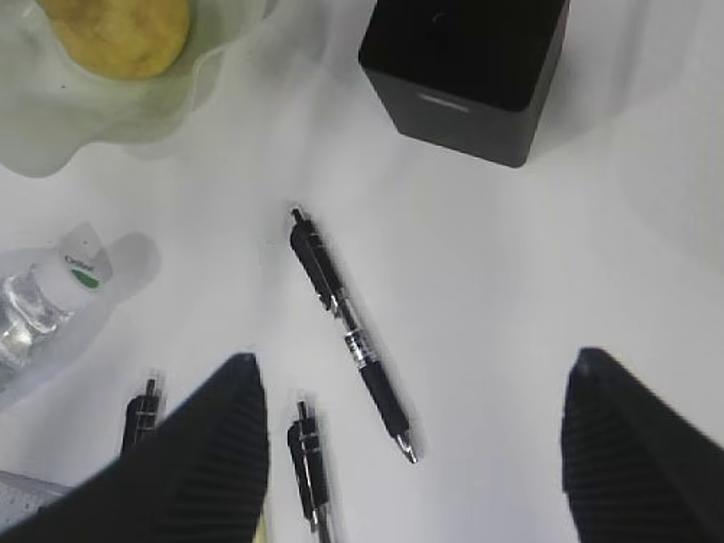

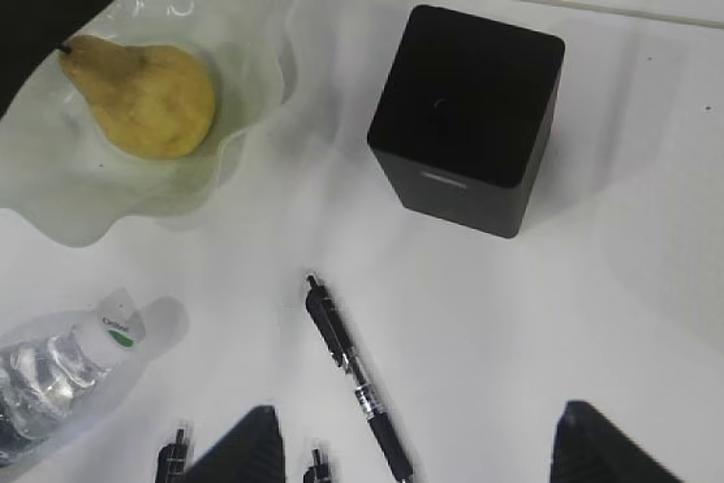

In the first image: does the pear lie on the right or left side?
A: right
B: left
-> B
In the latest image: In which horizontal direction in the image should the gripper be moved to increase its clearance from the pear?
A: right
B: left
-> A
